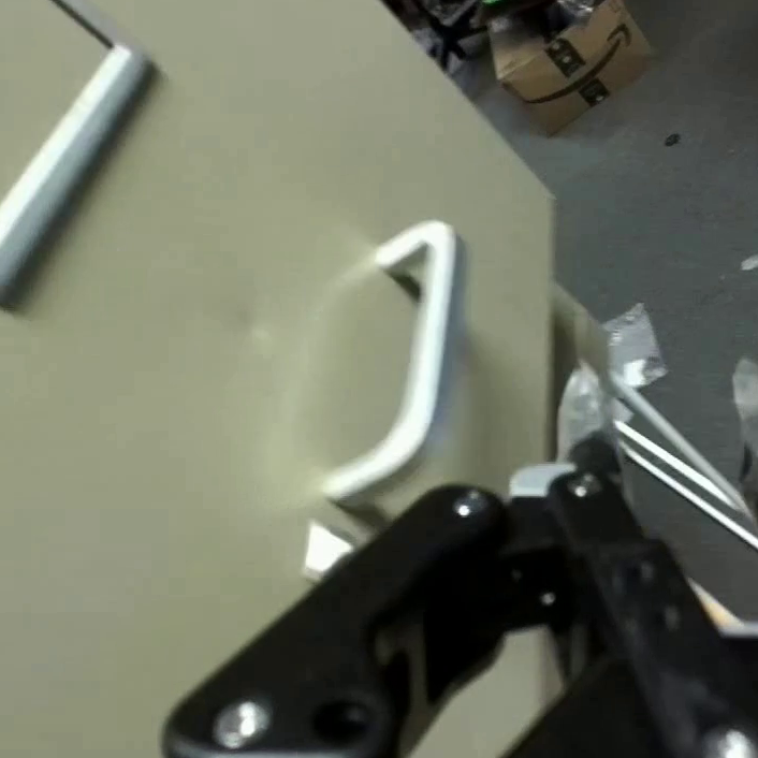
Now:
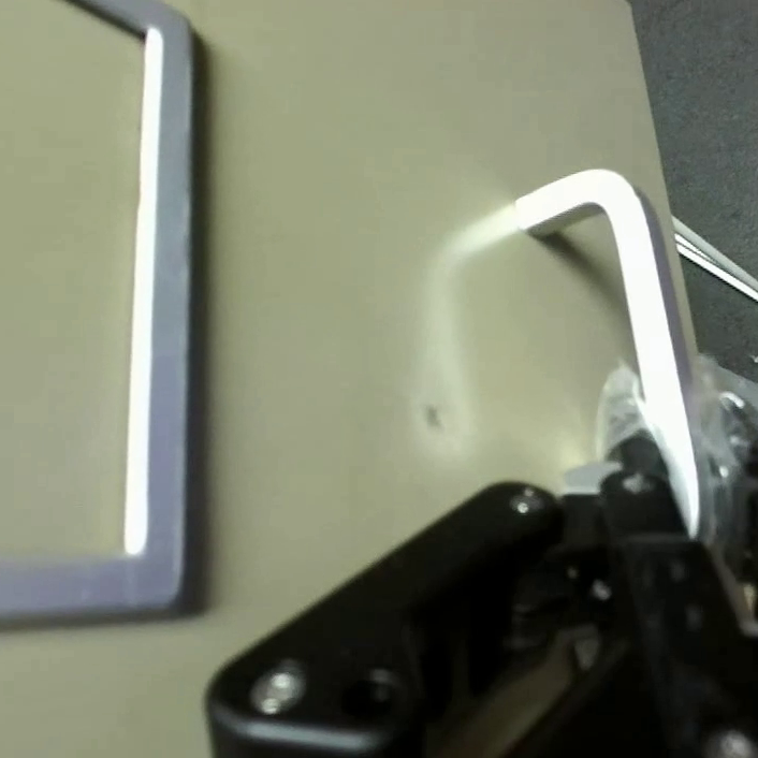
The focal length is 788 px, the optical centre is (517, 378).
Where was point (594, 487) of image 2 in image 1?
moved
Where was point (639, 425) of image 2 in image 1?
moved
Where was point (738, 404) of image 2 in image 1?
moved
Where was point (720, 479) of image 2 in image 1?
moved
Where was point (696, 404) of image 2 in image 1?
moved
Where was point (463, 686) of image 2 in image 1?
on the gripper
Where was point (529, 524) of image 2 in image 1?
on the gripper
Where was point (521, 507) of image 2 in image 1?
on the gripper
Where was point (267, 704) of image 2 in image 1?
on the gripper
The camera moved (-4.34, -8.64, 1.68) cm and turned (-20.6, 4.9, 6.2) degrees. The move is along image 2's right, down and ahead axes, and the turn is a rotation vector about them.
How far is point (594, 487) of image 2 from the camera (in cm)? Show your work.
Same point in image 1: it moved, so can't triangulate
Depth by eye ≈ 14.2 cm
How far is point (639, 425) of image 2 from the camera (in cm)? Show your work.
Same point in image 1: it moved, so can't triangulate
Depth by eye ≈ 15.2 cm
